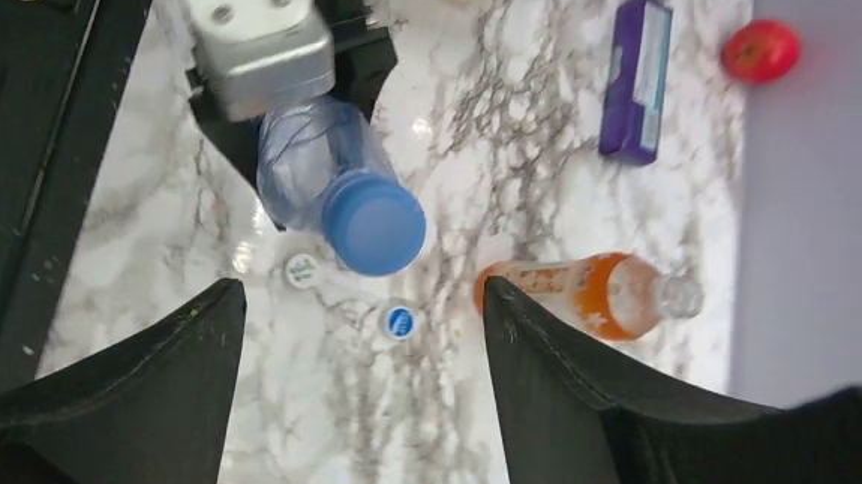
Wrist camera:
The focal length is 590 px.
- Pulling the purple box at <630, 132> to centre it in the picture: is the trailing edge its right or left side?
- right
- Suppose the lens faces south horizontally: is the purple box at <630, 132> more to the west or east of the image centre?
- west
